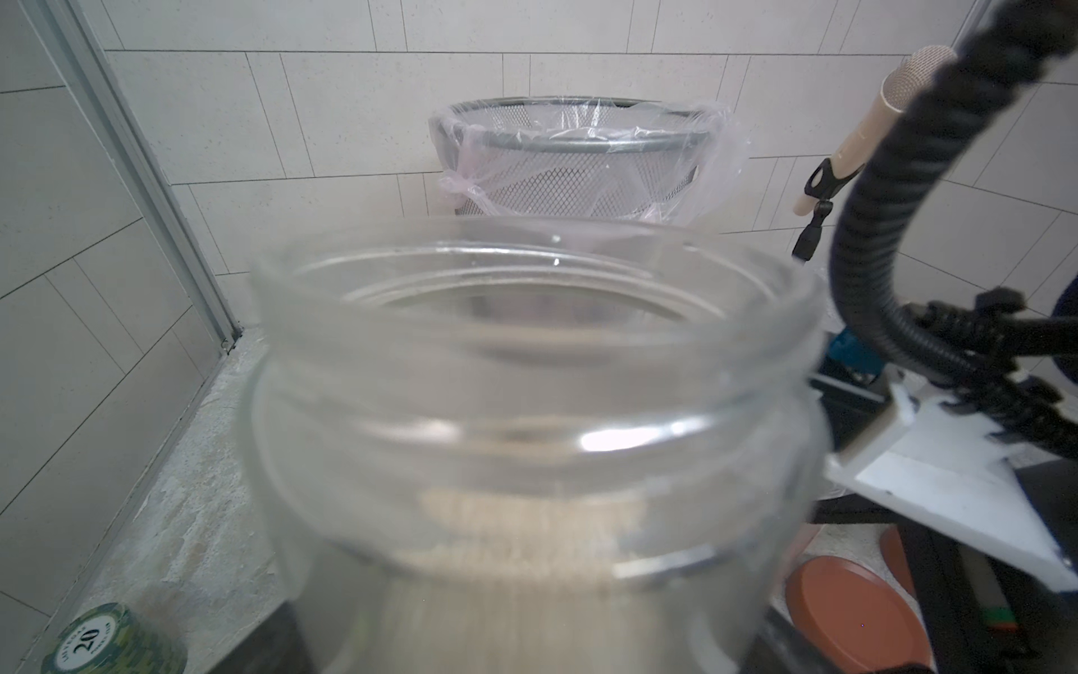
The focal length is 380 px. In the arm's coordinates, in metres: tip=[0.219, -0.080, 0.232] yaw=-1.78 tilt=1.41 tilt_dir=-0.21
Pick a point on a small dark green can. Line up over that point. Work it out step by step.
Small dark green can: pixel (111, 642)
Spot straight below the gripper: below the image
Gap right in the image ~ -0.241 m
Gap up in the image ~ 0.037 m
Image right, in the arm's axes = (cos(yaw), sin(yaw)) = (cos(-1.78), sin(-1.78)) = (-0.208, -0.978)
Image up, in the arm's axes = (-sin(yaw), cos(yaw)) = (0.978, -0.208)
Move = gap right * image right + gap up * image up = -0.241 * (-0.208, -0.978) + 0.037 * (0.978, -0.208) = (0.086, 0.228) m
Target = tip + move = (0.219, -0.080) + (0.086, 0.228) = (0.305, 0.148) m
Distance to move = sqrt(0.086**2 + 0.228**2) = 0.244 m
Lined up before moving (within 0.02 m)? 0.244 >= 0.02, so no
